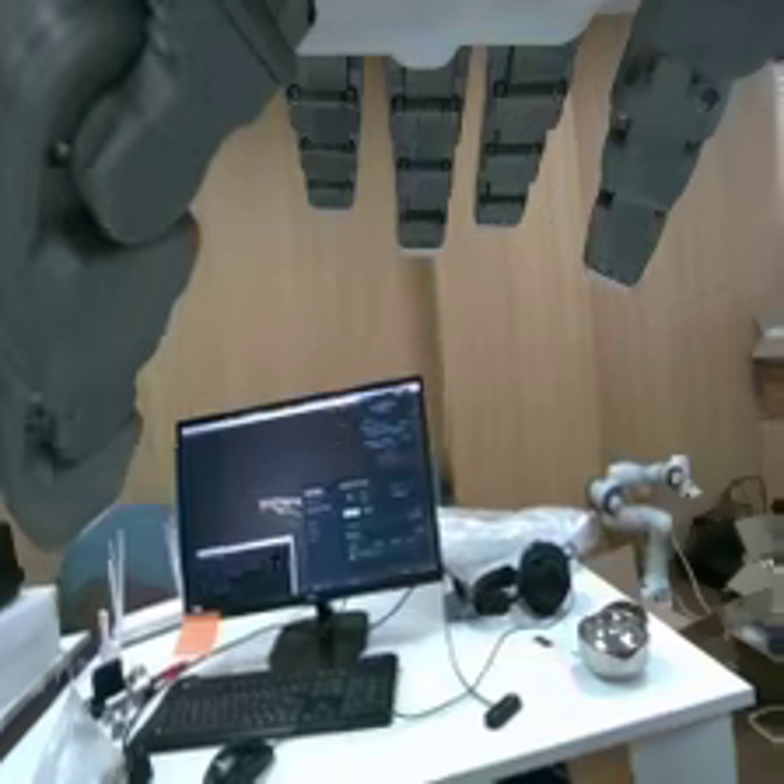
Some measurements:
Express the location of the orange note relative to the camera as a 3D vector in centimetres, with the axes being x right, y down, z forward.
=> [-40.4, 37.6, 98.5]
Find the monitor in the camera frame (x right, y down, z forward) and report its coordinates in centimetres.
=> [-16.3, 17.5, 102.6]
